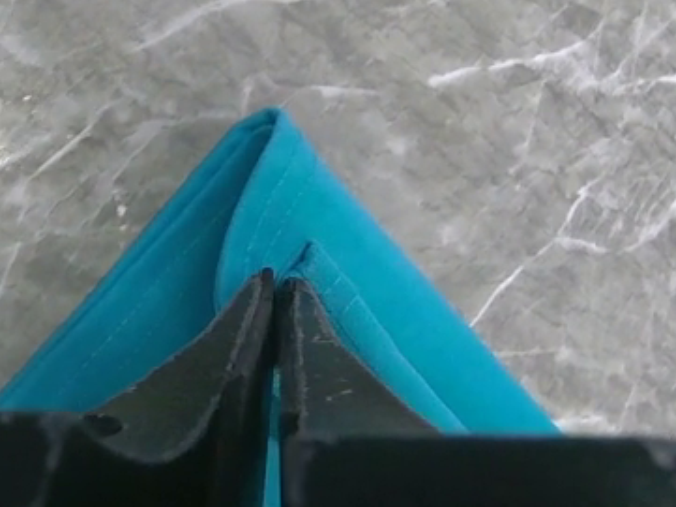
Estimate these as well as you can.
Looking at point (635, 318) and point (176, 55), the one further back is point (635, 318).
In this photo, of point (611, 208) and point (152, 45), the one closer to the camera is point (152, 45).
The image puts point (58, 176) at a depth of 0.19 meters.
Judging by eye, point (497, 116) is 0.27 meters from the camera.
Seen from the camera, point (467, 57) lies at a depth of 0.26 meters.
Point (611, 208) lies at a distance from point (467, 57) of about 0.09 meters.
Straight-line distance, point (58, 176) to point (176, 55): 0.05 meters.
